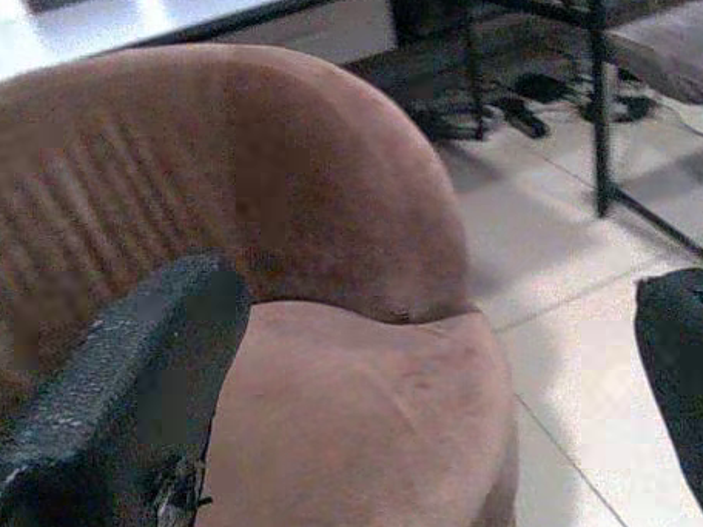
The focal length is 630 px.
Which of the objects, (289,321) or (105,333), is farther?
(289,321)

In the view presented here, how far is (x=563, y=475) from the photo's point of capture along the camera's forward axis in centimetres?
99.5

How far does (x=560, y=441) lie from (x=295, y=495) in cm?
60.0

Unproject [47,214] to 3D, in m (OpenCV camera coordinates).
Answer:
(-0.391, -0.063, 0.827)

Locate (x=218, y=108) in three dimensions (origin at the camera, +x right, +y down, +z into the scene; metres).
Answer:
(-0.177, -0.207, 0.841)

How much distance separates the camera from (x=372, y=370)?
742 mm

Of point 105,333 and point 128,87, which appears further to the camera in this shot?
point 128,87

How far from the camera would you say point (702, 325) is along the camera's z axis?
0.260ft

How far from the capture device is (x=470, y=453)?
64.4cm

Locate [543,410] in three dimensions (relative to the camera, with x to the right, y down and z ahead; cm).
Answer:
(34.3, 26.3, 110.4)

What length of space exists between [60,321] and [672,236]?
4.076ft

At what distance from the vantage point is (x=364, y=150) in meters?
0.749

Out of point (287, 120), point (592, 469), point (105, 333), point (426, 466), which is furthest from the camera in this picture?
point (592, 469)

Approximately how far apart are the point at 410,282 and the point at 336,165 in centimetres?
17.1

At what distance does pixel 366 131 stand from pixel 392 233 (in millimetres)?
127

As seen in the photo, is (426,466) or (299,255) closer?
(426,466)

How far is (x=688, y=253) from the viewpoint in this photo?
4.373 ft

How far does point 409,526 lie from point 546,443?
21.34 inches

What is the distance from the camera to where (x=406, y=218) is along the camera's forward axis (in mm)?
739

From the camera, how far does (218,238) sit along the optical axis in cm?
87.6

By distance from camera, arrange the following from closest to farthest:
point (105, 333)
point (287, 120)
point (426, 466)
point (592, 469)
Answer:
point (105, 333) → point (426, 466) → point (287, 120) → point (592, 469)

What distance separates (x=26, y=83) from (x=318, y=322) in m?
0.506

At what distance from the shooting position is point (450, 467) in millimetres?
630
